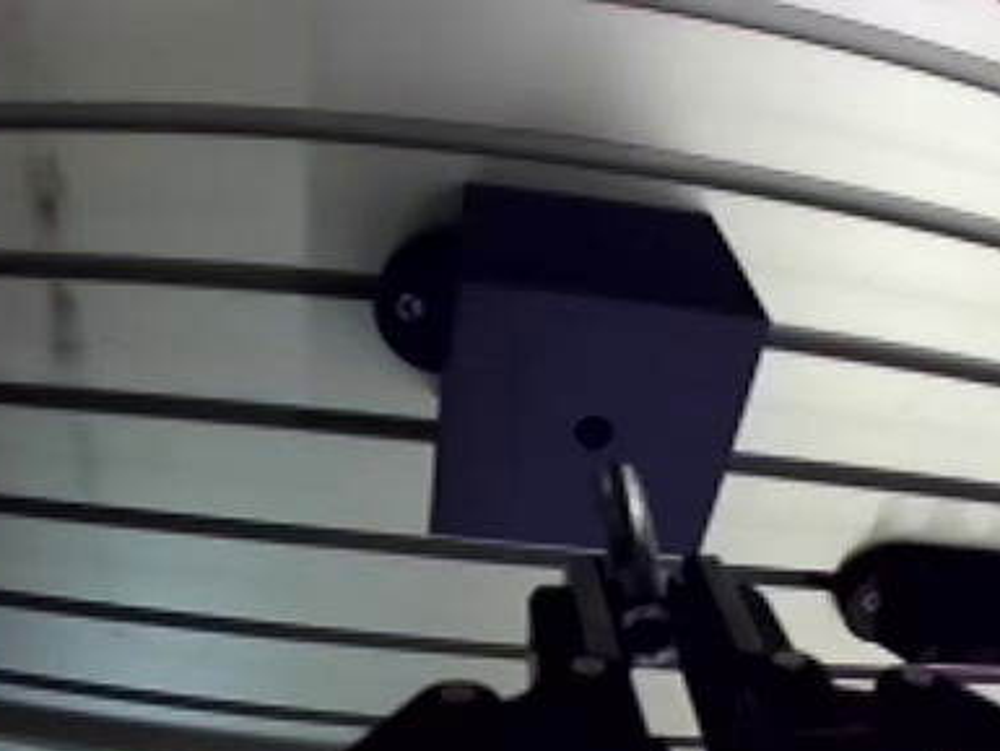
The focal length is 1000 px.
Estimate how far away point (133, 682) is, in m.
0.407
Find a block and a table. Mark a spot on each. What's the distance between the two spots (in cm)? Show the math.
Block: pixel (580, 339), depth ≈ 23.1 cm
Table: pixel (100, 352), depth ≈ 31.1 cm
Difference across the image ≈ 14.7 cm
Depth difference = 31.1 - 23.1 = 8.0 cm
Straight-line distance = √(difference across the image² + depth difference²) = √(14.7² + 8.0²) = 16.7 cm
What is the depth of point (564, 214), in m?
0.263
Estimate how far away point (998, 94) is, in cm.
25.2
